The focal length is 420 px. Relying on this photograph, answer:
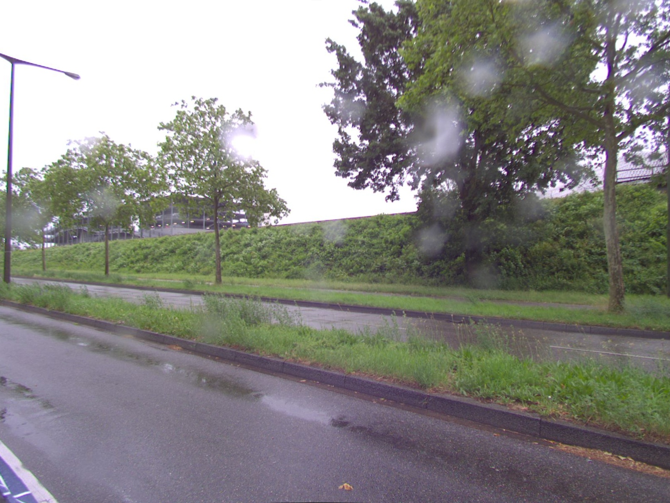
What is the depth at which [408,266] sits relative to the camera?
29.2 metres

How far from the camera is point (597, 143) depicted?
1408 centimetres

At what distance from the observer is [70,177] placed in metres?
29.4

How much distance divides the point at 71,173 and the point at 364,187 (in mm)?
22390

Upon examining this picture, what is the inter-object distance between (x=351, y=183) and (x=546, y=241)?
1088 centimetres

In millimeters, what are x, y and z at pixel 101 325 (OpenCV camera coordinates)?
(-4996, 1537, 8749)

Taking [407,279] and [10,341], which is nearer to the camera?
[10,341]

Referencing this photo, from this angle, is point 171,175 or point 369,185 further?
point 369,185

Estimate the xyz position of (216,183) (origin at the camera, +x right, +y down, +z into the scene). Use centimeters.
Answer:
(-607, -336, 2108)

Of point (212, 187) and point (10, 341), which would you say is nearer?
point (10, 341)

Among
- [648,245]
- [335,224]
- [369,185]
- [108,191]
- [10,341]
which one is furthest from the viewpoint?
[335,224]

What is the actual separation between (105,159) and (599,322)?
33.4 meters

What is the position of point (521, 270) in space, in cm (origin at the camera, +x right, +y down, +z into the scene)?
(1070, 104, 2439)

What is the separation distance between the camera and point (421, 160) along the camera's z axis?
772 inches

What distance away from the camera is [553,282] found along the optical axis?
21971 millimetres

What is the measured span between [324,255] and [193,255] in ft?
71.0

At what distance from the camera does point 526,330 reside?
35.7 ft

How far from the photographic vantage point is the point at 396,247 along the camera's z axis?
32.1 metres

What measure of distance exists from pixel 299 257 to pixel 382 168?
12.7 meters

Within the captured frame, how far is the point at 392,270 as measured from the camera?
29806mm

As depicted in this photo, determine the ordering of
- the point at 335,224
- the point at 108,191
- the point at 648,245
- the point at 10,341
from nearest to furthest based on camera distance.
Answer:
the point at 10,341, the point at 648,245, the point at 108,191, the point at 335,224

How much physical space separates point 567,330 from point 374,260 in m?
22.0

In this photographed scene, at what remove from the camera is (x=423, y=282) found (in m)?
26.6
